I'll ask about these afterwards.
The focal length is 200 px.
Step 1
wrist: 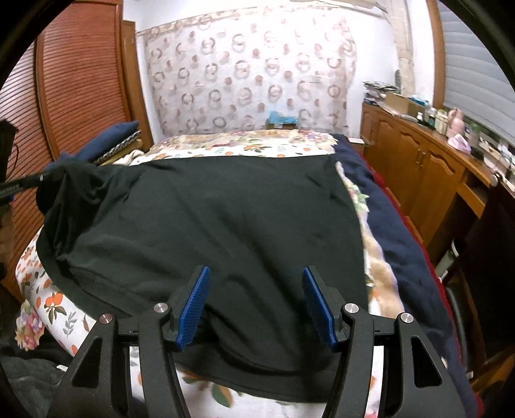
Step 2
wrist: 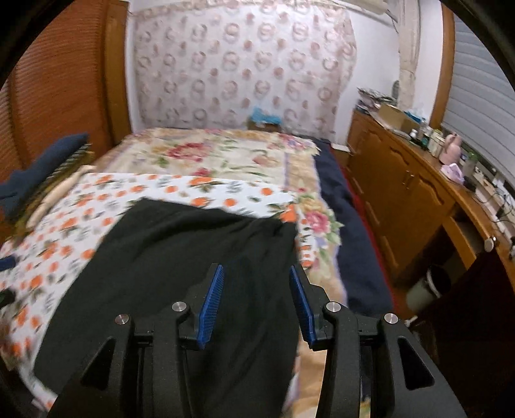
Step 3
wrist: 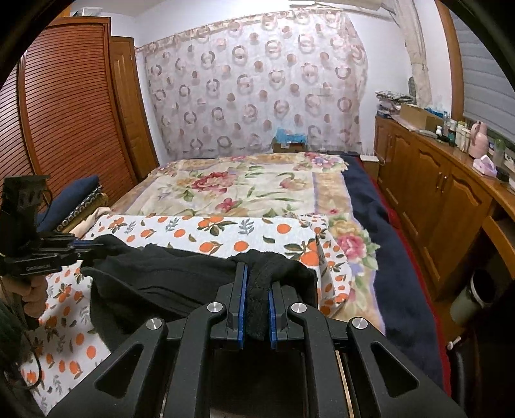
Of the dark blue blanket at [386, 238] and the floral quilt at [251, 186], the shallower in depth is the dark blue blanket.
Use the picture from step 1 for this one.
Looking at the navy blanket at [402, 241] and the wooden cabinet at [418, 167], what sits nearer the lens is the navy blanket.
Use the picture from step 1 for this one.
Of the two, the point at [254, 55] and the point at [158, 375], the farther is the point at [254, 55].
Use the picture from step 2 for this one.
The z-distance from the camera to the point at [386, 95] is one hundred twenty-four centimetres.
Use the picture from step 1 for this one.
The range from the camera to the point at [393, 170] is one hundred twenty-three centimetres.
